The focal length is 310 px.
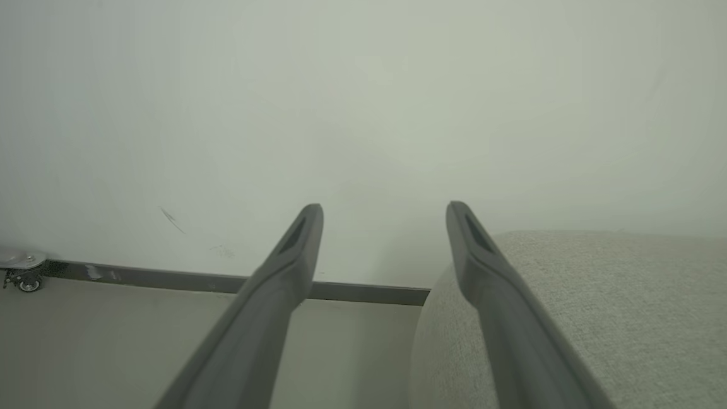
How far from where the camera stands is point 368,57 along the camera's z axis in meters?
0.447

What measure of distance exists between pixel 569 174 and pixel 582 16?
0.224 meters

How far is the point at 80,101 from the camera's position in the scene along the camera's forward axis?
0.496 m

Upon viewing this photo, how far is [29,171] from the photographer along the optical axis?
0.553 meters

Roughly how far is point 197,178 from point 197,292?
0.870 feet

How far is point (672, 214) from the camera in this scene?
0.518 m

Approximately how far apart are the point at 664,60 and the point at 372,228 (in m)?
0.492

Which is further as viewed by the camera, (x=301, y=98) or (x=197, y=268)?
(x=197, y=268)

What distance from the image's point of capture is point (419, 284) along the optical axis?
634 millimetres

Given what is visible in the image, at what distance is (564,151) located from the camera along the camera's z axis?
48.8cm

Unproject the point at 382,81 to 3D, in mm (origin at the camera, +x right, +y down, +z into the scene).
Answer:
(27, -175, 459)

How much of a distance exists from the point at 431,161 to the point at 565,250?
28.3 cm

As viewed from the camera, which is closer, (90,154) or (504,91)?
(504,91)

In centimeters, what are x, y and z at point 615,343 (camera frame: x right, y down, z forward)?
(14.7, 8.0, 17.0)

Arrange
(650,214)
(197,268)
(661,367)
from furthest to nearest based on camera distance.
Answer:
1. (197,268)
2. (650,214)
3. (661,367)

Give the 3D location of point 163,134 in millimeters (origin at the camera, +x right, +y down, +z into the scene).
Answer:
(-323, -112, 514)

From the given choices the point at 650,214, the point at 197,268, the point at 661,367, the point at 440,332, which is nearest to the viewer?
the point at 661,367

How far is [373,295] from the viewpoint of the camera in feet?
2.143

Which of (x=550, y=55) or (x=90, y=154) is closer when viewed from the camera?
(x=550, y=55)

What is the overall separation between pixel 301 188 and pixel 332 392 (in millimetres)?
343

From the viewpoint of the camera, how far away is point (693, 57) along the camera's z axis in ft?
1.350

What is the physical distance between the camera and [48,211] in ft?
1.935

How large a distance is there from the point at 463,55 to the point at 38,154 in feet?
2.370
